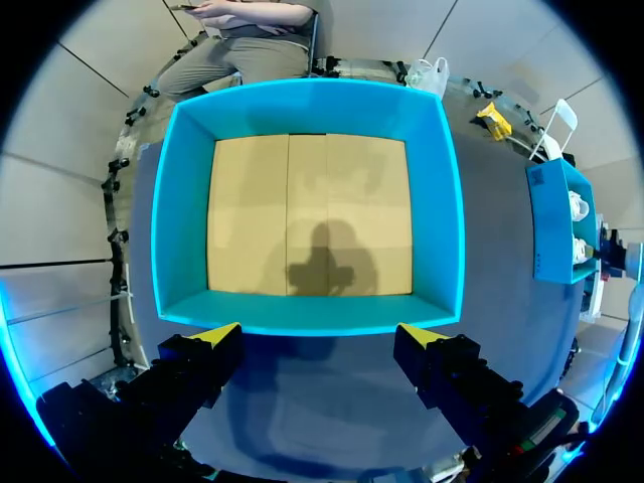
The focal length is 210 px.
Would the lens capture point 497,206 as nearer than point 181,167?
No

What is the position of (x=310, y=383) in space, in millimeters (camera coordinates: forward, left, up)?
(343, 18, -261)

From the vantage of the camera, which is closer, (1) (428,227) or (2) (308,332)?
(2) (308,332)

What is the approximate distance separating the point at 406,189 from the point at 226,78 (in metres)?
1.643

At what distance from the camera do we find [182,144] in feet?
0.777

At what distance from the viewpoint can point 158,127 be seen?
115.3 cm

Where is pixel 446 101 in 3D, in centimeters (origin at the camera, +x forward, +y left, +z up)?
(113.7, -97.0, 111.6)

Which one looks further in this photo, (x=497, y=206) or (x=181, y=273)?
(x=497, y=206)

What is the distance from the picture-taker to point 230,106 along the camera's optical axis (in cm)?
23.8

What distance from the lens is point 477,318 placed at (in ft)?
1.135

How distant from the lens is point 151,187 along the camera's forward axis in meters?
0.342

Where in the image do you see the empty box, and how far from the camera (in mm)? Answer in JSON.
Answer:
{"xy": [181, 251], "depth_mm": 262}

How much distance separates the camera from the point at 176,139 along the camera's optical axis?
21.9 centimetres

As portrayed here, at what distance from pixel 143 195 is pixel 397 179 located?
527mm

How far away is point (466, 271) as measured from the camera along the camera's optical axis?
13.62 inches

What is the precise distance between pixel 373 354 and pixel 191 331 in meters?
0.353

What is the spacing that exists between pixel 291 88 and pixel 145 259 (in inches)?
16.78

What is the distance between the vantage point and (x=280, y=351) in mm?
343
